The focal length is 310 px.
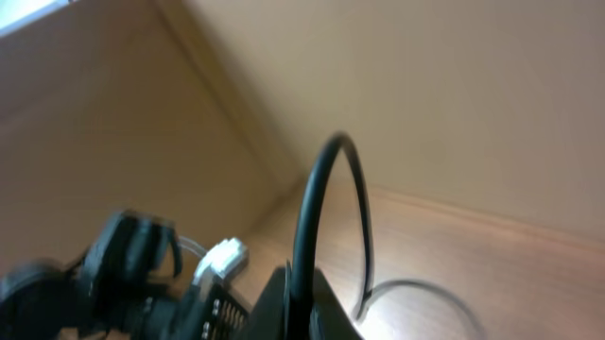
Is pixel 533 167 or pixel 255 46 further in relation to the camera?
pixel 255 46

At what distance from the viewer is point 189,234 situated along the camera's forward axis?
87.3cm

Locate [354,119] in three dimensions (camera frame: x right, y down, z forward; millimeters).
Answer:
(121, -109, 672)

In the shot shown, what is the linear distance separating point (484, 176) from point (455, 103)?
157 millimetres

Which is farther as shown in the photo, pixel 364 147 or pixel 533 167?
pixel 364 147

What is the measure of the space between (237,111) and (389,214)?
52.8 cm

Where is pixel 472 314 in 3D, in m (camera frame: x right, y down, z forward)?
(0.292, 0.245, 0.514)

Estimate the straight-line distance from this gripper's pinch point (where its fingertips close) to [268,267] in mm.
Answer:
779

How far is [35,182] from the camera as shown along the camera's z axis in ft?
2.175

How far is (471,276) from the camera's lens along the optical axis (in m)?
0.563

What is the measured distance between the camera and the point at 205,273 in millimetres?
344

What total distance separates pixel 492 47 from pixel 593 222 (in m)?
0.320

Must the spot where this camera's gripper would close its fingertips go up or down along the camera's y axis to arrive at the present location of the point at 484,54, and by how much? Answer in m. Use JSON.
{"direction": "up", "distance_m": 0.188}

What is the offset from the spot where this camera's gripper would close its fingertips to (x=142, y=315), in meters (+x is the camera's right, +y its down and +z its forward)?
(-0.156, 0.111, 0.208)

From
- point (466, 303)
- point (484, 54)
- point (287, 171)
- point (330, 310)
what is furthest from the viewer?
point (287, 171)

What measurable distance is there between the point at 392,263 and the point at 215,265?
442mm

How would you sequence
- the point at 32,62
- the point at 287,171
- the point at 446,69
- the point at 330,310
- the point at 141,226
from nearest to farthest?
1. the point at 330,310
2. the point at 141,226
3. the point at 446,69
4. the point at 32,62
5. the point at 287,171

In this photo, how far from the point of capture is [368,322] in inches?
23.13

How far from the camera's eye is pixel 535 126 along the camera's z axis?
426 millimetres

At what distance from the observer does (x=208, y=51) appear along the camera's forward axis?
34.05 inches

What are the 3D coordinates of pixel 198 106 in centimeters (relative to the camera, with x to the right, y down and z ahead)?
(-28.3, -17.7, 86.1)

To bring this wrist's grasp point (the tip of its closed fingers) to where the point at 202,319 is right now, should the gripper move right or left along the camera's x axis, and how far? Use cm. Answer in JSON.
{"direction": "left", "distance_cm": 8.6}

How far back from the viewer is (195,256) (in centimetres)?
88.4

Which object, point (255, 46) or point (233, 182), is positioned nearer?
point (255, 46)

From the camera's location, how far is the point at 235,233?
3.145 feet

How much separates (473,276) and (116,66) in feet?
2.960

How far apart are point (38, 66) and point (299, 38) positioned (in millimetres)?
564
